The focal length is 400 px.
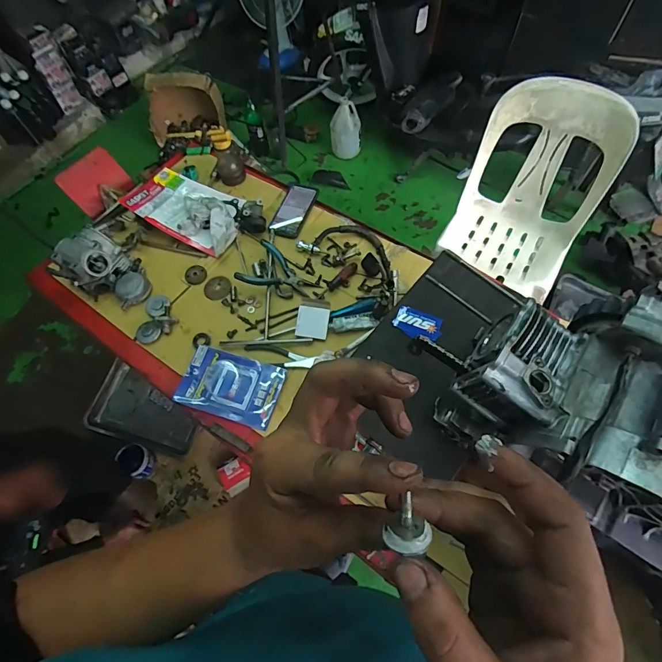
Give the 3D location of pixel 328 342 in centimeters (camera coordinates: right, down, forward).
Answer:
(-0.4, 2.4, 84.9)

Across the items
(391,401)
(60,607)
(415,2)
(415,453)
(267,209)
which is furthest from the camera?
(415,2)

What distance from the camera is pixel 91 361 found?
69.28 inches

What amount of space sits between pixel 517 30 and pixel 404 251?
1.612m

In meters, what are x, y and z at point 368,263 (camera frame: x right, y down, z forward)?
(0.086, -0.154, 0.907)

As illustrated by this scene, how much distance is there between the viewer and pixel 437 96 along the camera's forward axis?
1964 mm

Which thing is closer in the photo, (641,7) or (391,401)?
(391,401)

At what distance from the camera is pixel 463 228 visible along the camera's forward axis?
1.366 m

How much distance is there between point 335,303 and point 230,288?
0.820ft

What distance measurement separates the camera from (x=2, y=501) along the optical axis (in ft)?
2.741

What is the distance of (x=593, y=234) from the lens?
5.642ft

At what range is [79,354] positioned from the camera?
5.711 feet

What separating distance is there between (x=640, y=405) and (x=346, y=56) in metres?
2.269

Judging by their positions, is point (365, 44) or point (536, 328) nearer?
point (536, 328)

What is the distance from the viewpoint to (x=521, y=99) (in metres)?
1.164

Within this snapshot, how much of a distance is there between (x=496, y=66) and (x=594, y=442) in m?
2.386

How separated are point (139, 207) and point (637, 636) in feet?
4.165

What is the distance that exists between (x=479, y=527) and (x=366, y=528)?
0.176 feet

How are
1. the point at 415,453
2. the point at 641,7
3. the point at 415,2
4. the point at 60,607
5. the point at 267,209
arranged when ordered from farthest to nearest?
the point at 415,2
the point at 641,7
the point at 267,209
the point at 415,453
the point at 60,607

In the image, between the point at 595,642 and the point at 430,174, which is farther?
the point at 430,174

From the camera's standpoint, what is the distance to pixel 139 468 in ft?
4.520

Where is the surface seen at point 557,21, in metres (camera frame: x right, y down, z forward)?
(0.954, -1.304, 1.677)

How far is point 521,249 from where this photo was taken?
52.24 inches
